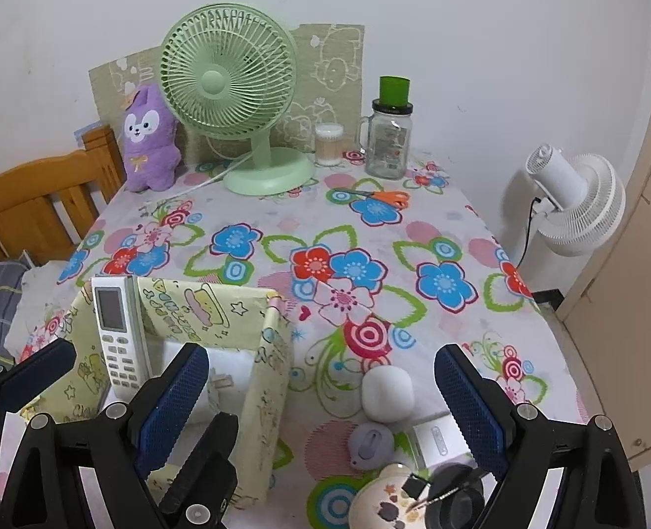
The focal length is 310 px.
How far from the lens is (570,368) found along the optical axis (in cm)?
95.2

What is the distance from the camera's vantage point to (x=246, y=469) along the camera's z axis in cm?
13.5

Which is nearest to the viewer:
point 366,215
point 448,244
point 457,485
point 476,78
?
point 457,485

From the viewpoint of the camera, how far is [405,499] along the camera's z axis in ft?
0.591

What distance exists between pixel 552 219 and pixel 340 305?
2.068ft

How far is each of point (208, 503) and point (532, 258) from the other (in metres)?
1.247

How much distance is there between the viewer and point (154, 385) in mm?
80

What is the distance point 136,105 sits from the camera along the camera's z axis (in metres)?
0.465

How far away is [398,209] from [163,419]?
0.452m

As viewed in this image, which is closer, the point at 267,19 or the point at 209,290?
the point at 209,290

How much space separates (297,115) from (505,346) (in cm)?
56.1

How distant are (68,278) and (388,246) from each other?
0.506 m

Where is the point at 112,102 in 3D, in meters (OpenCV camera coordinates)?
(-0.471, -0.360, 0.482)

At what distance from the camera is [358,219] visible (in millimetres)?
450

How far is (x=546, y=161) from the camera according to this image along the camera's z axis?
51.9cm

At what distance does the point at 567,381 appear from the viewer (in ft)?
0.801

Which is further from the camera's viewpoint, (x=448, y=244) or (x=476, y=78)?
(x=476, y=78)

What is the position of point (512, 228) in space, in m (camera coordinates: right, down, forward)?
(0.603, -0.114, 0.844)

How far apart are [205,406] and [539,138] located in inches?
36.20

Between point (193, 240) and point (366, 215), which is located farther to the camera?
point (366, 215)

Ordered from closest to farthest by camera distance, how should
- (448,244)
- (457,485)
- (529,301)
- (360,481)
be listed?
(457,485) → (360,481) → (529,301) → (448,244)

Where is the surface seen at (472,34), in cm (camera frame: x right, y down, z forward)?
(31.6, -48.9, 45.4)

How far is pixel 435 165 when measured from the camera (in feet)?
1.960
